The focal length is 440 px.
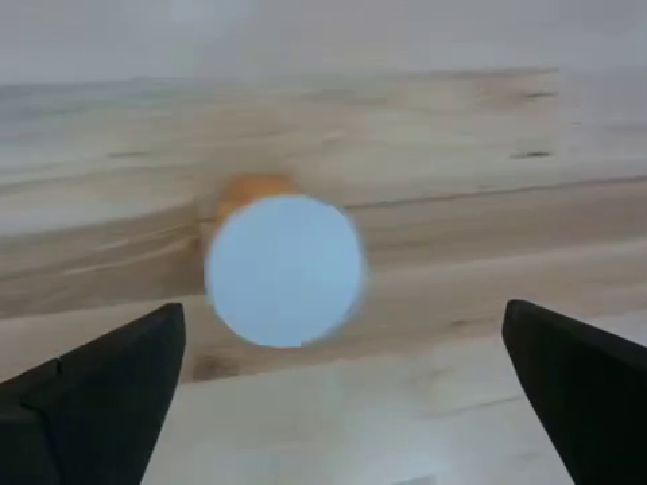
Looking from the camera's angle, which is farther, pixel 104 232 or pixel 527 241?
pixel 527 241

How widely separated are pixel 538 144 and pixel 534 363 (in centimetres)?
14.8

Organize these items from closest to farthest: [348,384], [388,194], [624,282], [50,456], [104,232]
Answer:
[50,456] → [104,232] → [388,194] → [348,384] → [624,282]

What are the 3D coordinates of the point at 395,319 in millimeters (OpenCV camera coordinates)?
(36, 39, 220)

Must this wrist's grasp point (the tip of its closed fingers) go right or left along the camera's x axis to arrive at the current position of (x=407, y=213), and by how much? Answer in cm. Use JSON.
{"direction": "right", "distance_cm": 3.3}

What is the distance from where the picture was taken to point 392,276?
213 mm

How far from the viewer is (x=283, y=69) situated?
172mm

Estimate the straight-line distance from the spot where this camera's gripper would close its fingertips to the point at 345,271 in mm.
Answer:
23

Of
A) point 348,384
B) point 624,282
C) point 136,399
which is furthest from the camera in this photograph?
point 624,282

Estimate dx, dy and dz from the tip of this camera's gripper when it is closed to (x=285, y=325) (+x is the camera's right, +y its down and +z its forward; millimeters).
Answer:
(-17, 4, 19)

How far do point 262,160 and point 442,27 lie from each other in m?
0.093

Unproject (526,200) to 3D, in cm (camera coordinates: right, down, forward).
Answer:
(10.0, -2.1, 22.0)

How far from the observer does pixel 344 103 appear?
0.598ft

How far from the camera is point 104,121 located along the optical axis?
161 mm

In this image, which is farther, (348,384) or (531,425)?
(531,425)

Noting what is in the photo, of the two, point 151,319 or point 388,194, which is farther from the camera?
point 388,194

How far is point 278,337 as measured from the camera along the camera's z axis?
130mm

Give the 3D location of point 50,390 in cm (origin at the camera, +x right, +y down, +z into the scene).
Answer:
(-4.0, 2.2, 6.1)

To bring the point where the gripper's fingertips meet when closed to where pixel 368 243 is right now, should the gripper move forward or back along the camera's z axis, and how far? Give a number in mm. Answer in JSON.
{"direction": "forward", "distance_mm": 94}

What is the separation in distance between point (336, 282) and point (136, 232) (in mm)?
94

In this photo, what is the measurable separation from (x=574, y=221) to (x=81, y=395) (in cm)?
23.8

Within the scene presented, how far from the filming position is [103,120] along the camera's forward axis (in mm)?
160

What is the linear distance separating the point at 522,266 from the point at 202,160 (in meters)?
0.168

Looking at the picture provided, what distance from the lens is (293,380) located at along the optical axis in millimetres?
215

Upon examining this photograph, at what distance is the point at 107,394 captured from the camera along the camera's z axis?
0.071 meters

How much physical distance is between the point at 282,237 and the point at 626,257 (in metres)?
0.220

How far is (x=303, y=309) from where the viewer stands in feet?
0.424
